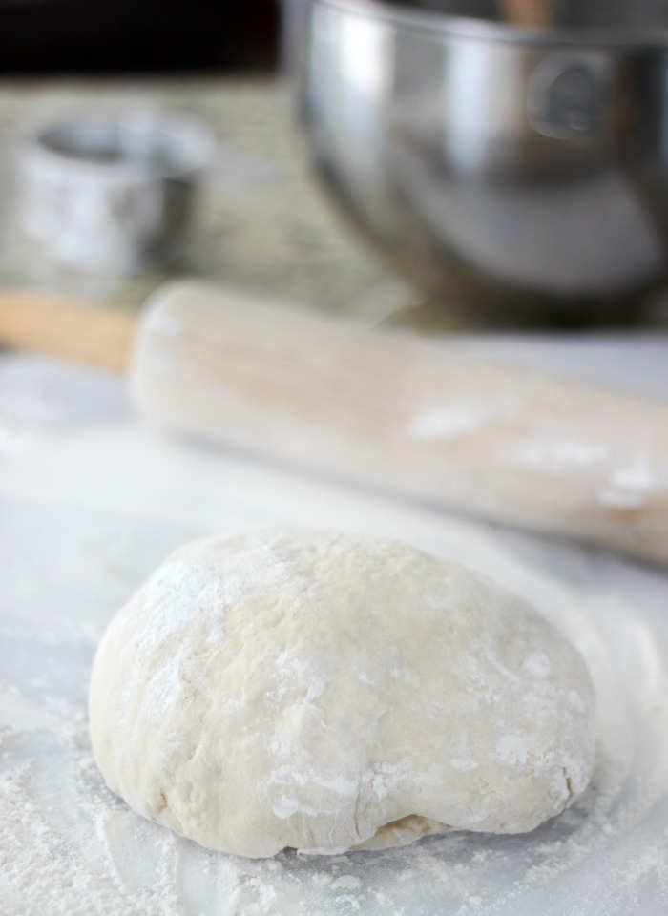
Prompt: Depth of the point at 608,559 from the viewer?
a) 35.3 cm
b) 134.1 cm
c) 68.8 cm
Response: c

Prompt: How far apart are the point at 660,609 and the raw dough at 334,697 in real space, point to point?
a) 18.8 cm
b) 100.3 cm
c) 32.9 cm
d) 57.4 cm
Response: a

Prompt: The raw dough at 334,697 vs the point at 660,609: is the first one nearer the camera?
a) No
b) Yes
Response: b

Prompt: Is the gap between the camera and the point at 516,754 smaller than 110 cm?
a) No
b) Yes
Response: b

